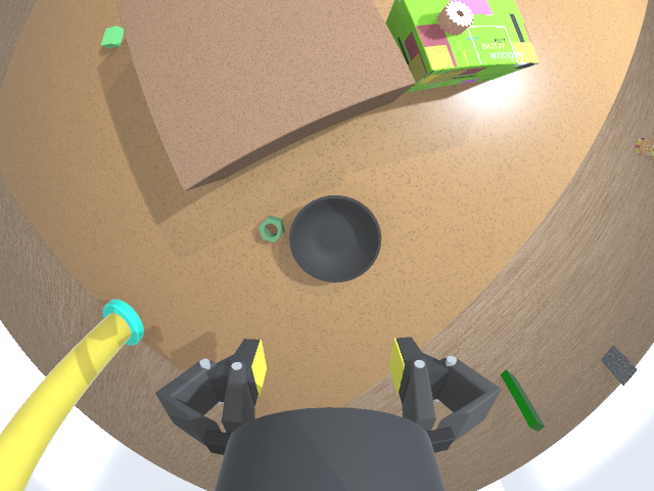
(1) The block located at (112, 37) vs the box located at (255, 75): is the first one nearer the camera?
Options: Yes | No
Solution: No
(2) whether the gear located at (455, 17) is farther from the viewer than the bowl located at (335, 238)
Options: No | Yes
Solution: No
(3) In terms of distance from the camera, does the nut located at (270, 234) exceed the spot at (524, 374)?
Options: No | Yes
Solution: No
